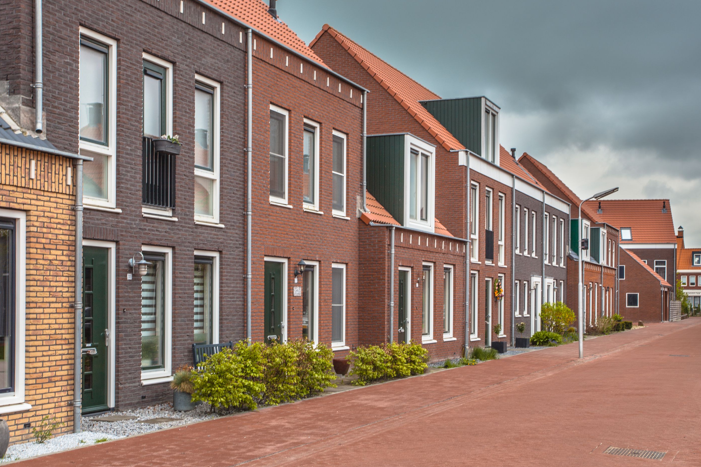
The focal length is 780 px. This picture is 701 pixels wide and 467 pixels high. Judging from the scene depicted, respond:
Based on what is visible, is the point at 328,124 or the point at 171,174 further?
the point at 328,124

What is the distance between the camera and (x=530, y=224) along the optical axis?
31.8 meters

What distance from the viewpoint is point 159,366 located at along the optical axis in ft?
39.2

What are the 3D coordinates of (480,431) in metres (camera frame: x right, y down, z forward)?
(1.75, 2.67, 10.49)

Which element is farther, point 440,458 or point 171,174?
point 171,174

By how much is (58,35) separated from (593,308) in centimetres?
3937

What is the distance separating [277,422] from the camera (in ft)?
35.2

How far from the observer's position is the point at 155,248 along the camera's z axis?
11.8 meters

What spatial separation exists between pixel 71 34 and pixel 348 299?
9508 mm

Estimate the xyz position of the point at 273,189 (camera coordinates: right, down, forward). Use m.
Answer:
(-1.51, -0.85, 15.17)

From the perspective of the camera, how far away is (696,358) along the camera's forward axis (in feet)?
78.8

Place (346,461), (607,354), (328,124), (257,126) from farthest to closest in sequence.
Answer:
1. (607,354)
2. (328,124)
3. (257,126)
4. (346,461)

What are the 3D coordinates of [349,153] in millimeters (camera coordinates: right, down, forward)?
(-27, -1875, 18289)

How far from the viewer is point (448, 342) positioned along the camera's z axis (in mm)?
22525

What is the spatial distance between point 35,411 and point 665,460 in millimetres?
7205

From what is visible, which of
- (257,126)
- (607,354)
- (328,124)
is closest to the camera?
(257,126)

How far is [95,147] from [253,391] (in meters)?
4.17

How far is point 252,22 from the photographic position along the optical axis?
618 inches

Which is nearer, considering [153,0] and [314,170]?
[153,0]

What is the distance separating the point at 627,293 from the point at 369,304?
46.7 m

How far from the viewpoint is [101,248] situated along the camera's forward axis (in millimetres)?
10786

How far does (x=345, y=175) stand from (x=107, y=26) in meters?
8.05

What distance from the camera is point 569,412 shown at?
12370 millimetres
